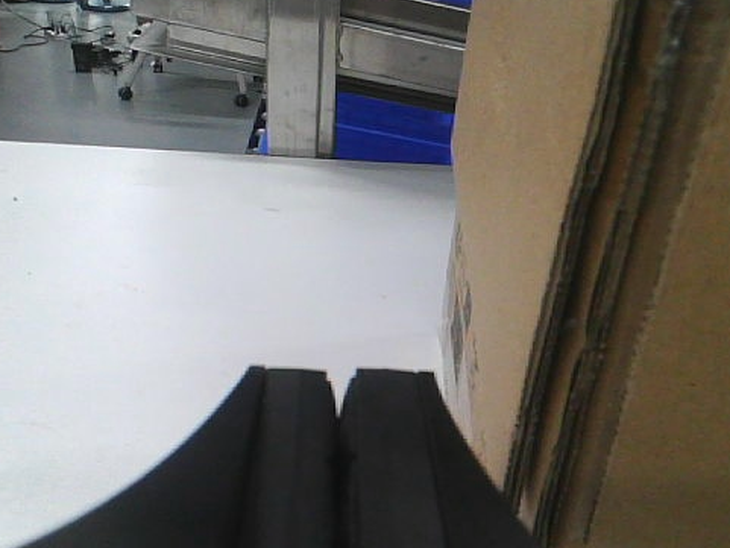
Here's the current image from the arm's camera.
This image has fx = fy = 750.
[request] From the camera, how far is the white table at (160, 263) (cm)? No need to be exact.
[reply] The depth is 50 cm.
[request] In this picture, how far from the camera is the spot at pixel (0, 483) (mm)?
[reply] Roughly 313 mm from the viewpoint.
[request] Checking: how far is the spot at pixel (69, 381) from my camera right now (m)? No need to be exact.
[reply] About 0.38 m.
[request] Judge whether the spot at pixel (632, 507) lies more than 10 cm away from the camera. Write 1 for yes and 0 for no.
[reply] 1
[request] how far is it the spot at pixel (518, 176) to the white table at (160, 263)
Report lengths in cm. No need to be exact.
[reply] Looks like 36 cm.
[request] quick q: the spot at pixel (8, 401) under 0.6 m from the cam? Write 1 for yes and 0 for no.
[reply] 1
